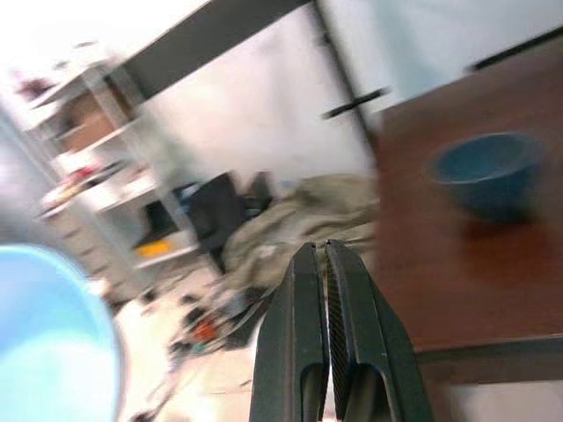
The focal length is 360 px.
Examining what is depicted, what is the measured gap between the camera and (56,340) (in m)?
0.193

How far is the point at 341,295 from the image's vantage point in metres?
0.080

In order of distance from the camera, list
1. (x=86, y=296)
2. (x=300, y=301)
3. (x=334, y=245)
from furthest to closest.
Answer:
1. (x=86, y=296)
2. (x=334, y=245)
3. (x=300, y=301)

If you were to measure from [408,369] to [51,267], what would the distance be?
17.1 centimetres

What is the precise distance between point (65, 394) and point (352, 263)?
18.8cm

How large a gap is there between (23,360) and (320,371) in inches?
8.12

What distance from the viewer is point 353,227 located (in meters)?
1.008

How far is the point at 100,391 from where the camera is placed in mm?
177

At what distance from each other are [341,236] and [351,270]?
92.5 centimetres

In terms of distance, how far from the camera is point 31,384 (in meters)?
0.193

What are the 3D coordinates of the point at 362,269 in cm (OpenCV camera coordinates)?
(1.8, 1.4, 8.1)

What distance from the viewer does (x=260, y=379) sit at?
7.2 centimetres

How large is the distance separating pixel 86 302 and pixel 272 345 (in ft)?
0.412

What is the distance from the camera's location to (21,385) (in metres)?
0.193

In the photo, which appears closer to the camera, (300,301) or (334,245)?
(300,301)

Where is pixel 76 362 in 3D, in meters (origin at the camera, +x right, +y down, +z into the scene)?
(-0.109, 0.083, 0.188)

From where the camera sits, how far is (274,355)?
0.242 feet

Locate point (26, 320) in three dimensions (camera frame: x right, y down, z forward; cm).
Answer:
(-14.0, 6.2, 19.4)

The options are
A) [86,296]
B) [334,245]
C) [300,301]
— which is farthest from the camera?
[86,296]

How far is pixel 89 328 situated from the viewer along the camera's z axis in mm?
173

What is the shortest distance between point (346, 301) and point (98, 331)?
13.8 cm
